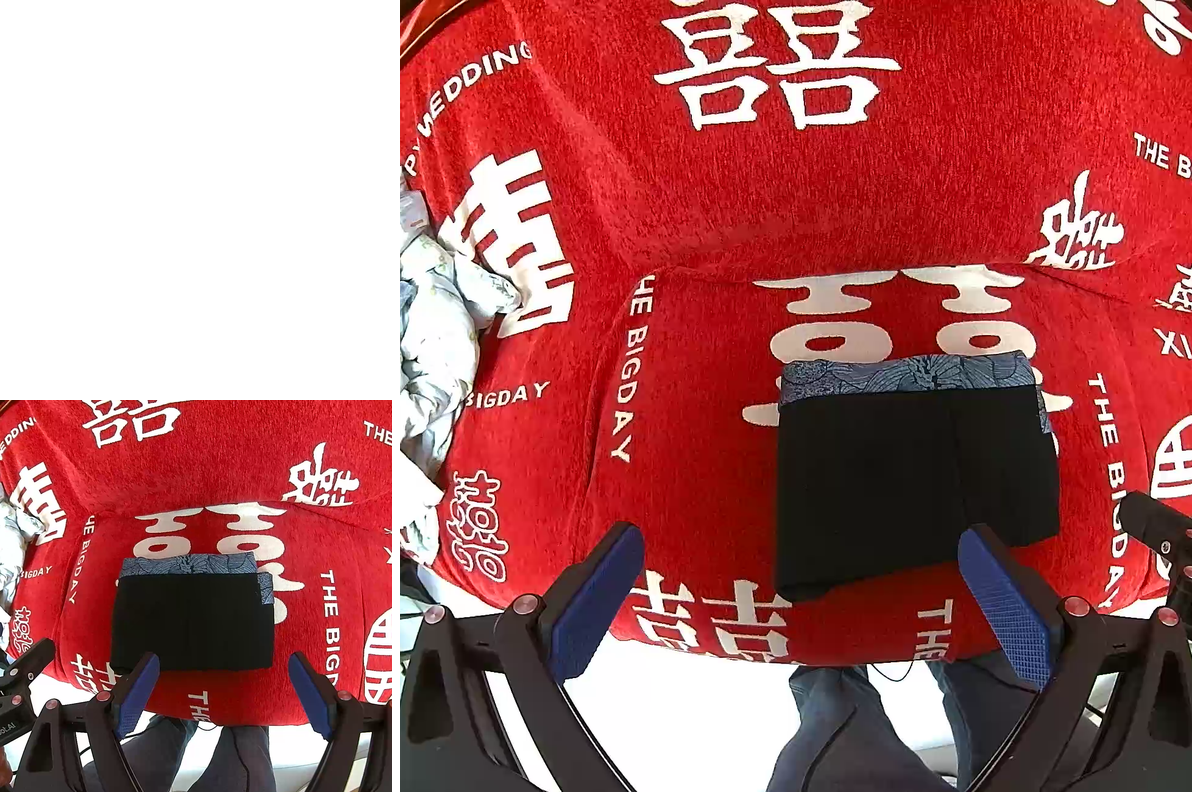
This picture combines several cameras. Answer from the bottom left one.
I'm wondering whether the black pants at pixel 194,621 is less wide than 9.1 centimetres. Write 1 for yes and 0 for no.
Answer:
0
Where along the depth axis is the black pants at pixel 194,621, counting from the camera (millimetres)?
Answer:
323
